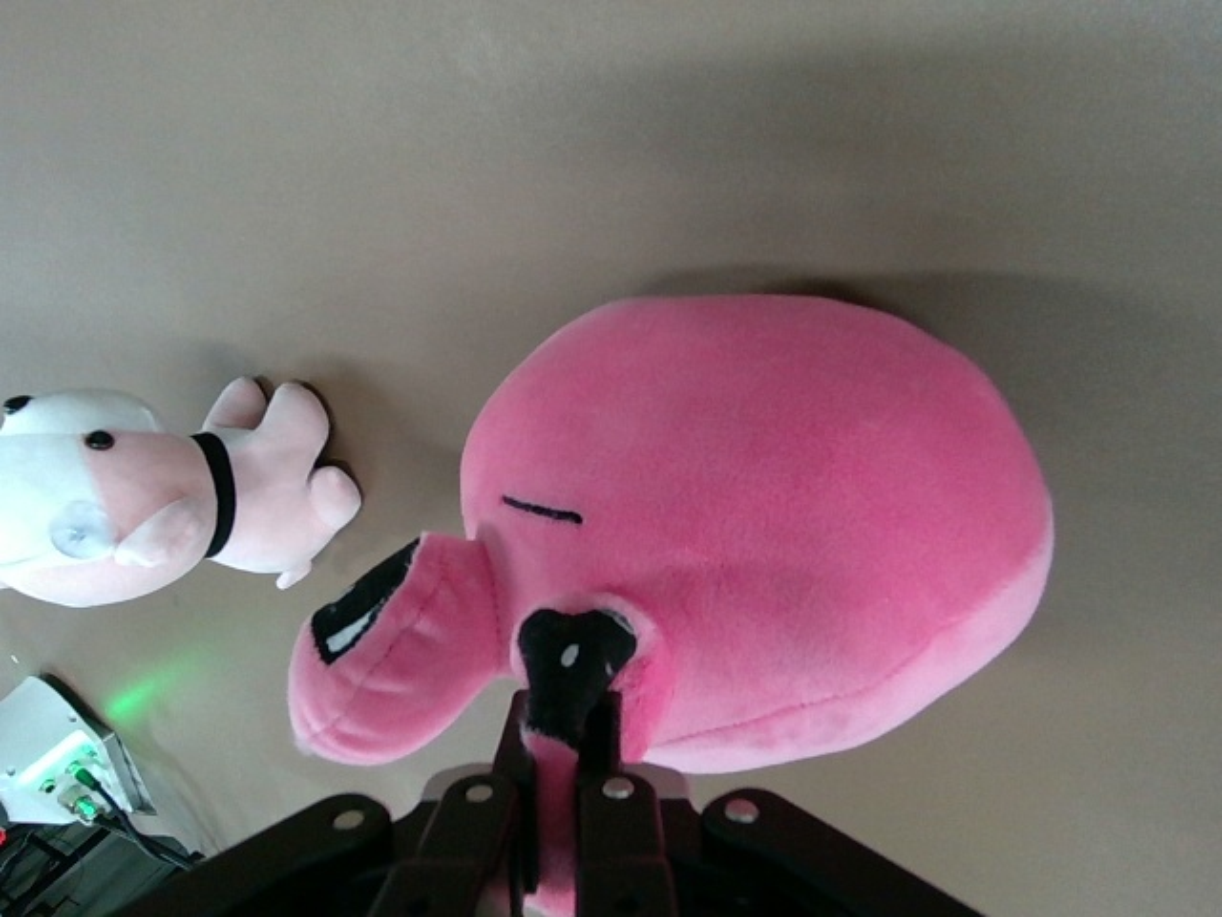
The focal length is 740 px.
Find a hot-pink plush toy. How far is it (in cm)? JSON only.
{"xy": [760, 511], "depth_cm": 18.8}
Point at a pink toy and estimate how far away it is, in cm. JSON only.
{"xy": [117, 505], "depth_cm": 34.9}
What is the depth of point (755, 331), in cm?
22.5
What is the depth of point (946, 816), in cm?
37.1
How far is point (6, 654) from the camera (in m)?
1.038
